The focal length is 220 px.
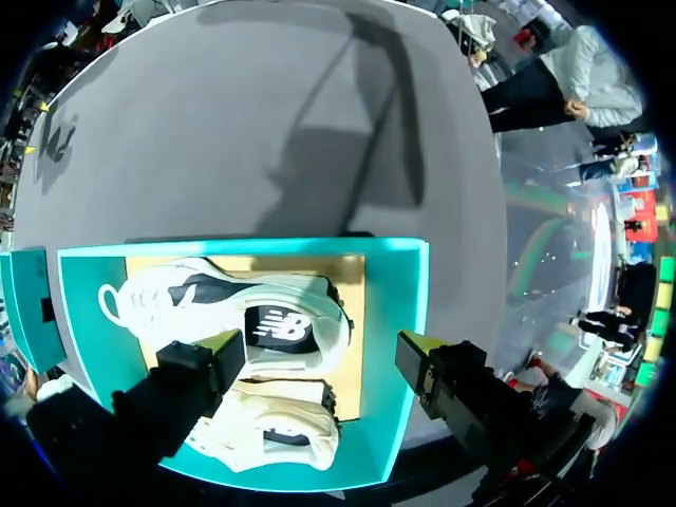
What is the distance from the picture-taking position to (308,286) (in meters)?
0.23

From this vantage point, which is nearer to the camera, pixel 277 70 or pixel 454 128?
pixel 277 70

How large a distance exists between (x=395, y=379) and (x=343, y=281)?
0.441ft

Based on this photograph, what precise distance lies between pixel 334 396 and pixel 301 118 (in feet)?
1.29

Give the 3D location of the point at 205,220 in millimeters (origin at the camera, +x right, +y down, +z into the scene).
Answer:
(-161, -42, 255)

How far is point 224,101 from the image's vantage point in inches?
9.73

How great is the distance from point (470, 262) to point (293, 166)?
11.81 inches

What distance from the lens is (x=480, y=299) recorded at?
0.31 m

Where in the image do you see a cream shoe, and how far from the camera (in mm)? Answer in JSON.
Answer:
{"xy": [270, 423], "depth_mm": 186}

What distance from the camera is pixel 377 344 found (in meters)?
0.23

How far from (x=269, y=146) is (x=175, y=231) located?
0.17 meters

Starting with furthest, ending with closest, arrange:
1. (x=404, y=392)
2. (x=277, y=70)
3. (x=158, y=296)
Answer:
(x=277, y=70)
(x=158, y=296)
(x=404, y=392)

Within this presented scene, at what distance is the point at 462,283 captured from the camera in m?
0.31

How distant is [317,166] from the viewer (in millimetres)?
270

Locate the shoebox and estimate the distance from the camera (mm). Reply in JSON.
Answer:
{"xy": [407, 316], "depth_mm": 163}

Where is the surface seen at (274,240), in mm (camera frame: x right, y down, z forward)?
(-34, -8, 131)

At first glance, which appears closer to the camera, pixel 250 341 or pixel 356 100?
pixel 250 341

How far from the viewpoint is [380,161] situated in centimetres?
28.0

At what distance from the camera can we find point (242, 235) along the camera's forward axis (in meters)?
0.26
